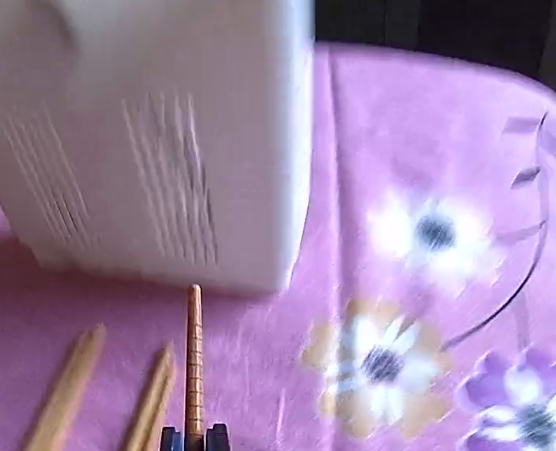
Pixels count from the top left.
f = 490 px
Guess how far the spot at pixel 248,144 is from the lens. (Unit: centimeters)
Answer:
15.3 centimeters
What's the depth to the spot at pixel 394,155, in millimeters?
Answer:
290 millimeters
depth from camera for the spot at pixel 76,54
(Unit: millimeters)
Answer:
135 millimeters
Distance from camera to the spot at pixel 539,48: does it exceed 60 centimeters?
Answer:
yes
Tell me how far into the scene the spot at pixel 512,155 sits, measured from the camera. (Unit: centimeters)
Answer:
29.8 centimeters
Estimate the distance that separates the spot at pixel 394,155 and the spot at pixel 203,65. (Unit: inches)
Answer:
7.1 inches
